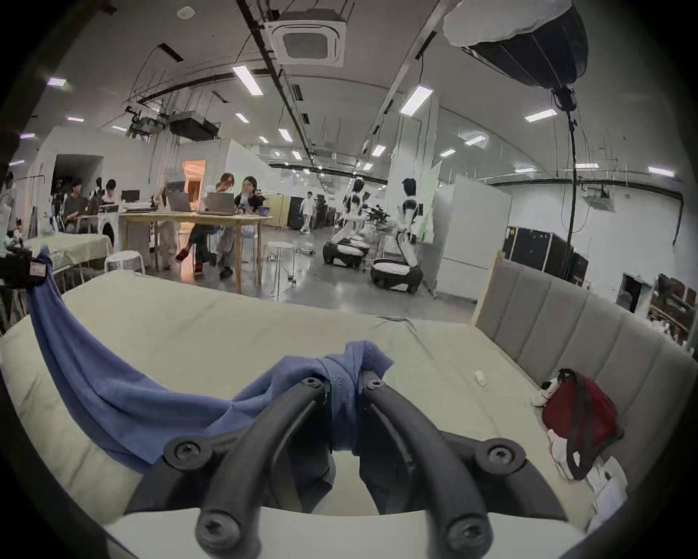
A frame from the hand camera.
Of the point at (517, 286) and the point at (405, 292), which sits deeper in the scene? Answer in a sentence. Between the point at (517, 286) and the point at (405, 292), the one lying at greater depth is the point at (405, 292).
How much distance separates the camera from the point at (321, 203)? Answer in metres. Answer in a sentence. The depth of the point at (321, 203) is 7.51 m.
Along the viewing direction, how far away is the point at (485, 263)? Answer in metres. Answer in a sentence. Looking through the camera, the point at (485, 263) is about 2.63 m away.
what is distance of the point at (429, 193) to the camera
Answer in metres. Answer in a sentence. The estimated depth of the point at (429, 193) from the camera is 3.10 m.
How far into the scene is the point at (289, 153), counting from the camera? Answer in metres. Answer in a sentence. The point at (289, 153) appears at a camera distance of 7.11 m.
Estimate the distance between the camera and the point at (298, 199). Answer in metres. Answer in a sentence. The photo places the point at (298, 199) at a depth of 7.32 m.
